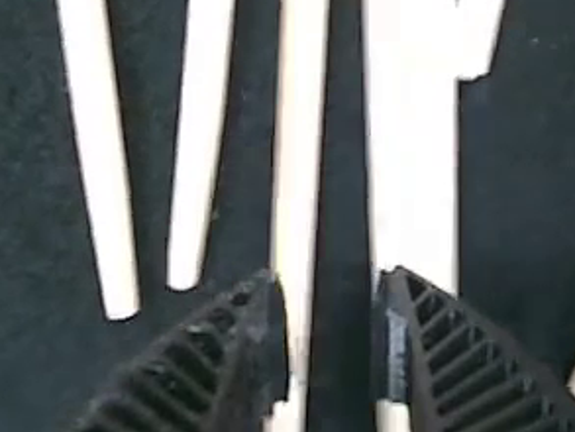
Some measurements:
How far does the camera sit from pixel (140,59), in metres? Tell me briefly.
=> The range from the camera to pixel (140,59) is 0.130 m.
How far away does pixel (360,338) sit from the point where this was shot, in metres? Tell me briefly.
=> Looking through the camera, pixel (360,338) is about 0.147 m away.
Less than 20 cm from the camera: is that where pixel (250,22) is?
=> Yes.
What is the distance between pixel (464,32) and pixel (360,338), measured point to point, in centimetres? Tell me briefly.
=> The real-world distance between pixel (464,32) and pixel (360,338) is approximately 5.3 cm.
